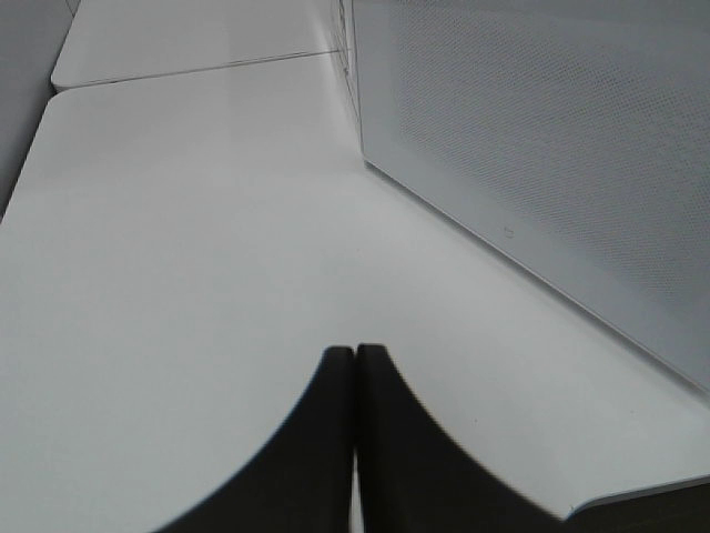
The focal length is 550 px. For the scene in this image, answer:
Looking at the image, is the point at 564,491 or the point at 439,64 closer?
the point at 564,491

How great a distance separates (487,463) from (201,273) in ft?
0.909

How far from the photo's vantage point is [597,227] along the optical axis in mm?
329

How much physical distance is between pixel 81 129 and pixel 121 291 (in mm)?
270

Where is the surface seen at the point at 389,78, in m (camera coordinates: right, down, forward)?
(0.030, -0.134, 0.447)

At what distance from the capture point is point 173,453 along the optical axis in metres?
0.373

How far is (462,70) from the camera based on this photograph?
364mm

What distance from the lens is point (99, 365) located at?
1.394 ft

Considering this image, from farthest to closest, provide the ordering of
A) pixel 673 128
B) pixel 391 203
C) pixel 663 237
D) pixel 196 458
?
pixel 391 203
pixel 196 458
pixel 663 237
pixel 673 128

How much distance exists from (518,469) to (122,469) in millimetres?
259

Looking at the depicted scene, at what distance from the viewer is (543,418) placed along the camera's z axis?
0.367m

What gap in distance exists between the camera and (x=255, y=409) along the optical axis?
389 mm

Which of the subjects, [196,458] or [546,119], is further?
[196,458]

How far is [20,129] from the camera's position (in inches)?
25.03

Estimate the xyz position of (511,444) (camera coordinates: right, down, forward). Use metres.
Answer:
(0.103, 0.131, 0.357)

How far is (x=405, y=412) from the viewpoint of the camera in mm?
88

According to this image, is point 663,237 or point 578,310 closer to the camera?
point 663,237

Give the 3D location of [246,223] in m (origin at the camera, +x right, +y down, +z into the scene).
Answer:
(-0.100, -0.018, 0.515)

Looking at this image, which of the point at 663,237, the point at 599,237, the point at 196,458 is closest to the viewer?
the point at 663,237

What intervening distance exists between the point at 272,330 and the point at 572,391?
0.734ft

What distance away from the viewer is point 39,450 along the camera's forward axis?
383 millimetres

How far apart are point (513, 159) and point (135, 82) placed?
532 millimetres

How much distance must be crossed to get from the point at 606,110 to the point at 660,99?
3.0 cm
